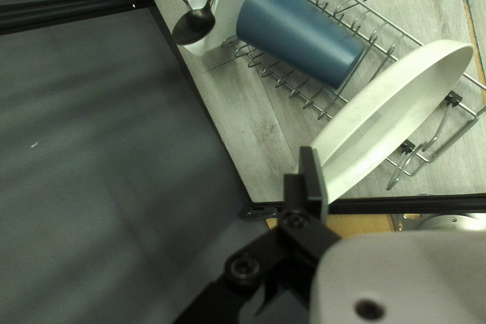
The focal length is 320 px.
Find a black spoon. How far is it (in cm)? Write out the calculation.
Position in the image: (194, 26)
Opposite edges: (177, 22), (215, 22)
Apparent span = 215 - 177 = 38 px
True span ≈ 4.4 cm
Depth = focal length * true span / apparent span = 320 * 4.4 / 38 = 37.1 cm
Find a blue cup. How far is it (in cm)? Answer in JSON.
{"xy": [284, 26], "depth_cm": 39.3}
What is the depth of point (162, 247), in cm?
58.0
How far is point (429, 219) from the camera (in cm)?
50.2
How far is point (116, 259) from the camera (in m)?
0.516
